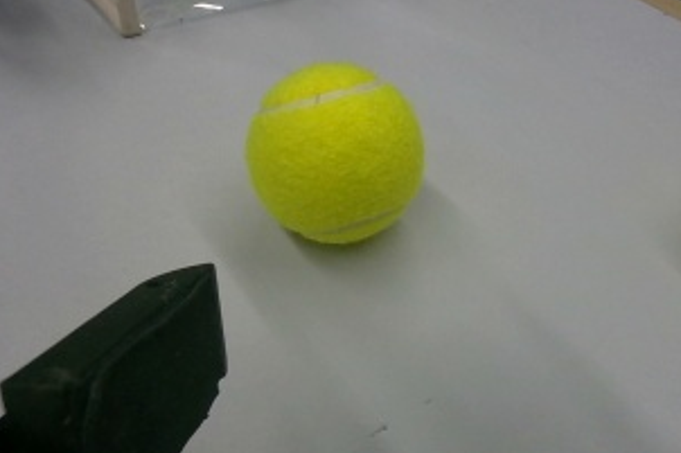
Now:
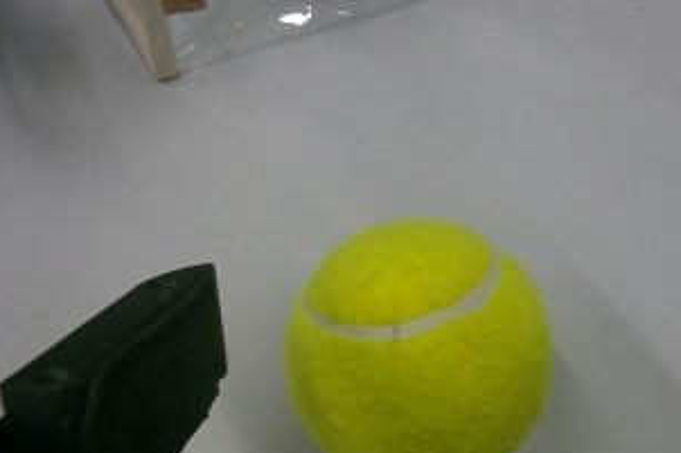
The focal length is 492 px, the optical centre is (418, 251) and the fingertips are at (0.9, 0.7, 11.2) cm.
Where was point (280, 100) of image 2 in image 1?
[225, 50]
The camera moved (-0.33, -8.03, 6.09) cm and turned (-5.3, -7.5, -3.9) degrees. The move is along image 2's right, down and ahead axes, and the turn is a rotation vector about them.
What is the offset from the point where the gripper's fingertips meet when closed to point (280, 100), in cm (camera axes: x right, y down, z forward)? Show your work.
Same point in image 1: (225, 50)
Lens distortion: small
Corrected for the turn = (225, 50) rotated by (5.3, 7.5, 3.9) degrees = (305, -7)
Disparity in y = -7 - 100 = -107 px
Pixels from centre = -7 - 251 = -258 px
Depth = (focal length · move down - pixels from centre · move ahead) / disparity = (492 · (-8.03) - (-258) · 6.09) / (-107) = (-3950.76 - (-1571.22)) / (-107) = -2379.54 / (-107) = 22.2 cm
Right of the camera = (x - centre x) · depth / focal length = (280 - 418) · 22.2 / 492 = -6.2 cm
Down from the camera = (y - centre y) · depth / focal length = (100 - 251) · 22.2 / 492 = -6.8 cm
Offset = (right, down, depth) - fingertips = (-6.2, -6.8, 22.2) - (0.9, 0.7, 11.2) = (-7.1, -7.5, 11.0) cm
Between the fingers? no
